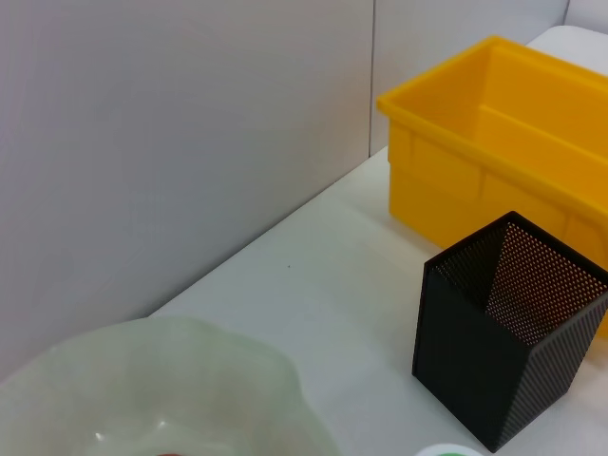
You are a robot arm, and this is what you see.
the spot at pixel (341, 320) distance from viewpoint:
43 cm.
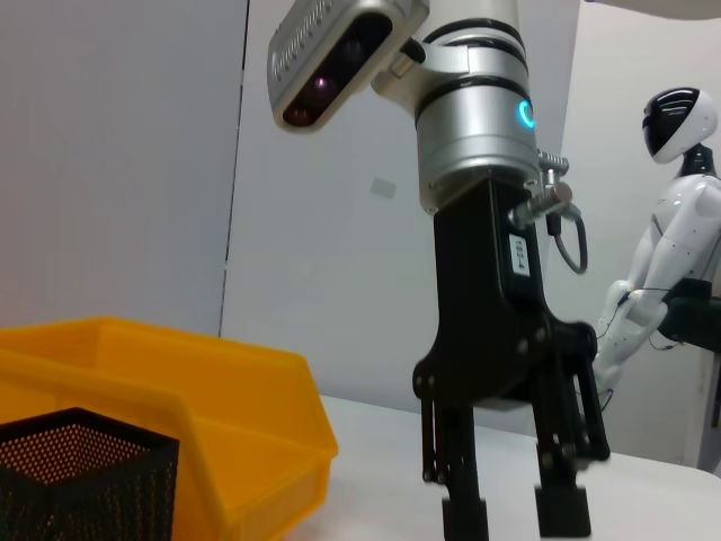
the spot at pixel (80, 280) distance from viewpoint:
64 cm.
